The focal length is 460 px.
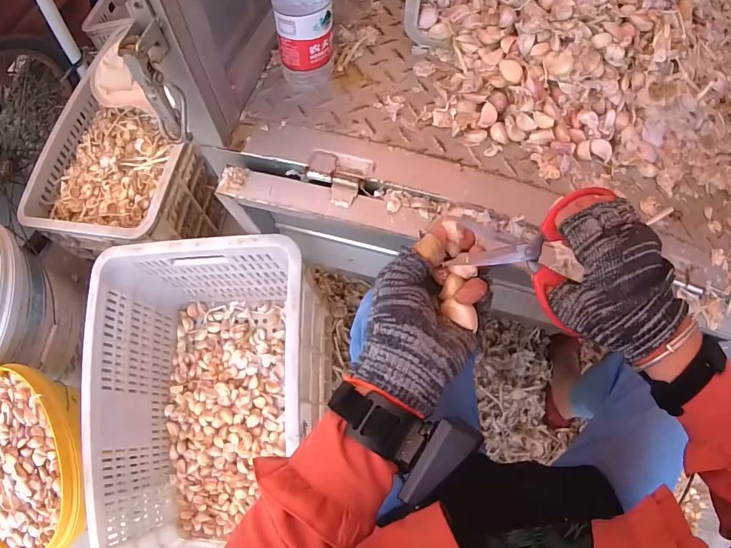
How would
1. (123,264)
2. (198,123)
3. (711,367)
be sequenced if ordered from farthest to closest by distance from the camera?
(123,264) → (198,123) → (711,367)

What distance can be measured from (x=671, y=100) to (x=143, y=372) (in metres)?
0.955

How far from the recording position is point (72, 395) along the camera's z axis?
657 mm

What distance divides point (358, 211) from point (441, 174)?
3.94 inches

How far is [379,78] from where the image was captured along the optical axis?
53.9cm

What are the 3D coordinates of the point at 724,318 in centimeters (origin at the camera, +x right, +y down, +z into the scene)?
(46.6, 4.8, 45.7)

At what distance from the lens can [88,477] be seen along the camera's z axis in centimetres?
56.0

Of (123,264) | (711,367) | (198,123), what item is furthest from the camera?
(123,264)

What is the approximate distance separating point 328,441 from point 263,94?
429 mm

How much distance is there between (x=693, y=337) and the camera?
0.276 m

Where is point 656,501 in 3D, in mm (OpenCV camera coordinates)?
(204, 161, 245)

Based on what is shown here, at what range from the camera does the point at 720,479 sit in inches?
9.17

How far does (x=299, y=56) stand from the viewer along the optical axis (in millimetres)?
473

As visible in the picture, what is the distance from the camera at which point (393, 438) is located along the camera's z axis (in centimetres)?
28.9

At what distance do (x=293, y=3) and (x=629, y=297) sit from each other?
40.8cm

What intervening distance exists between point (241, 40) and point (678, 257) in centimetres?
60.4

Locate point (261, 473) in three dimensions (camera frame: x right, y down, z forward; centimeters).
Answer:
(-7.6, 13.5, 28.8)

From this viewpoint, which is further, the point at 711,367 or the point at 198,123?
the point at 198,123

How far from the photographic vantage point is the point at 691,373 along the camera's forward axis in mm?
267

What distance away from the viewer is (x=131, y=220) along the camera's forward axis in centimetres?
80.6

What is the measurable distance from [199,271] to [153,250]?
11.0 cm
